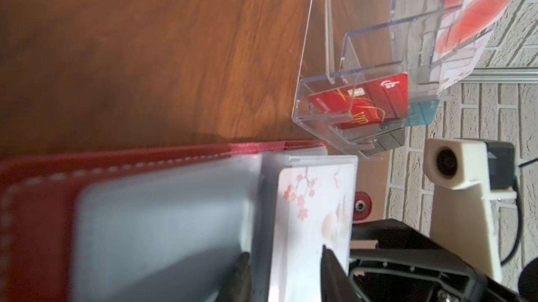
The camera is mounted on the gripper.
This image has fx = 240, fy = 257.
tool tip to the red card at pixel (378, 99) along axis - 7.8 cm
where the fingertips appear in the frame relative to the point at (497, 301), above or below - above
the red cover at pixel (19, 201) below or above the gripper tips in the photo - above
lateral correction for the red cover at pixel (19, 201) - left
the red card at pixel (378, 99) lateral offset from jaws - right 5.9 cm
